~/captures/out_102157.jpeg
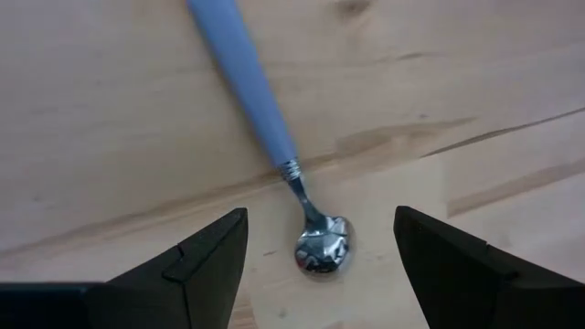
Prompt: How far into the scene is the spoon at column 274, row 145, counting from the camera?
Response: 13.6 cm.

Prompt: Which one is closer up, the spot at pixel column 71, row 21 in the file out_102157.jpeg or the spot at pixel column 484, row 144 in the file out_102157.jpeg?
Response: The spot at pixel column 71, row 21 in the file out_102157.jpeg.

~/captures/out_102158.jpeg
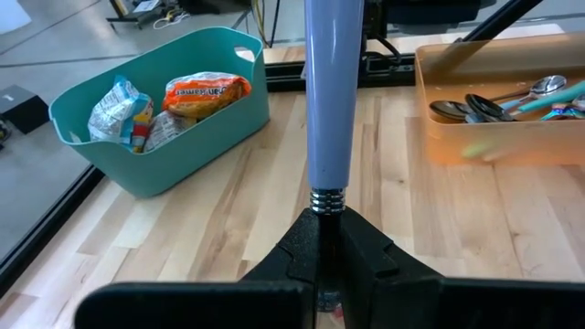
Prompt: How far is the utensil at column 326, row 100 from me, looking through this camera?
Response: 8.3 cm.

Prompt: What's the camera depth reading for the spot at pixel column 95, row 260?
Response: 34.9 cm.

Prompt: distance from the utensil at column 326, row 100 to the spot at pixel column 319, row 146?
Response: 1.4 cm.

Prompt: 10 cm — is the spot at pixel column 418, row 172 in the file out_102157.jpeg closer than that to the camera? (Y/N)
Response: N.

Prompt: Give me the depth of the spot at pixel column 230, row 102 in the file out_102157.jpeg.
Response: 13.8 cm.

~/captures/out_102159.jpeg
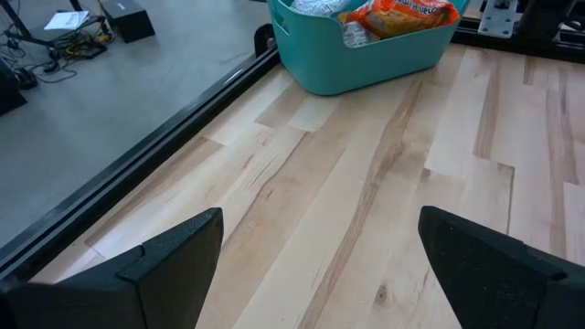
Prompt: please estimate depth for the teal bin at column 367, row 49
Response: 37.5 cm.

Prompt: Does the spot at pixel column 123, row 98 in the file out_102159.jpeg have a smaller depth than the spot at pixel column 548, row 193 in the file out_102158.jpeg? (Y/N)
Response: N.

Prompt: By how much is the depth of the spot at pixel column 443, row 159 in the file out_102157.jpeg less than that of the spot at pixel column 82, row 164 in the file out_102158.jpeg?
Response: 184.7 cm.

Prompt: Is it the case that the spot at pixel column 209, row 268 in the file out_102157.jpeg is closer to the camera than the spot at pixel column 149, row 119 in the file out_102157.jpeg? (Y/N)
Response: Y.

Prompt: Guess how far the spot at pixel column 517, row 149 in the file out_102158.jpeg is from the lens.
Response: 31.9 cm.

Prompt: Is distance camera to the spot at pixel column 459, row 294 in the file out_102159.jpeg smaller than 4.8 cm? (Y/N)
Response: N.

